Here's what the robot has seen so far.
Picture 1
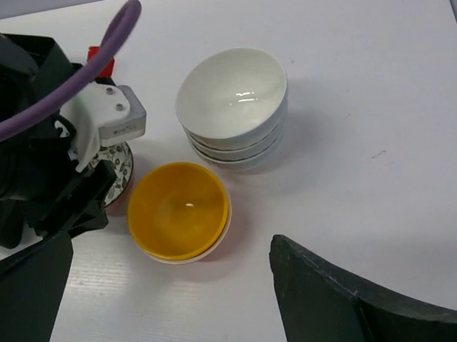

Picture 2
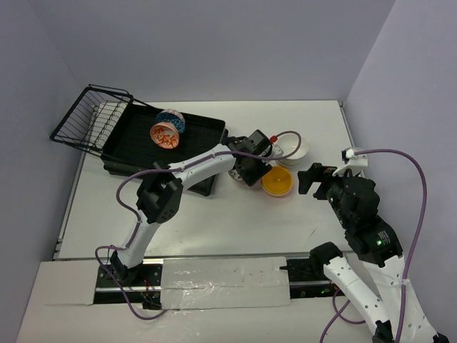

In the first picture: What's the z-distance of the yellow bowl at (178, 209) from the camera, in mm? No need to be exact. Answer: 419
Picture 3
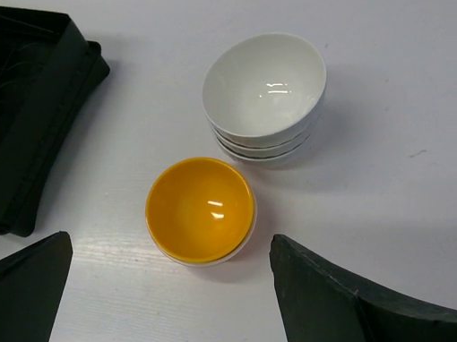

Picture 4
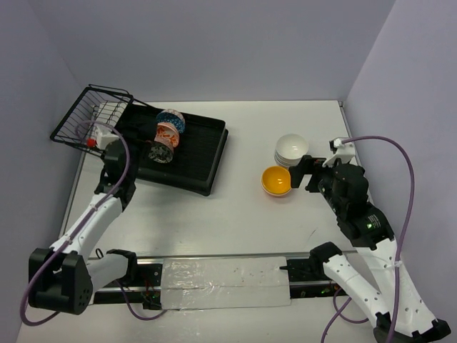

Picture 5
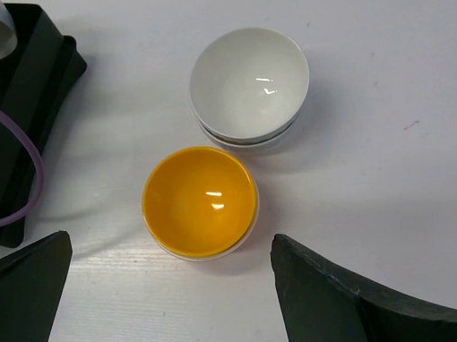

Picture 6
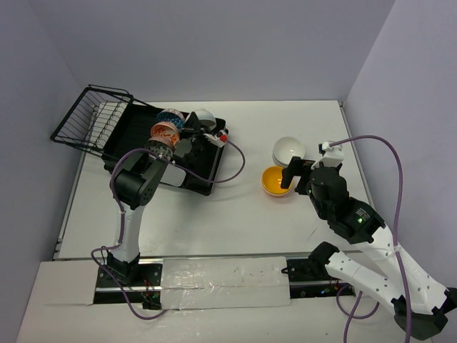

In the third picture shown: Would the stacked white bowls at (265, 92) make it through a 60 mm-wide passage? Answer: No
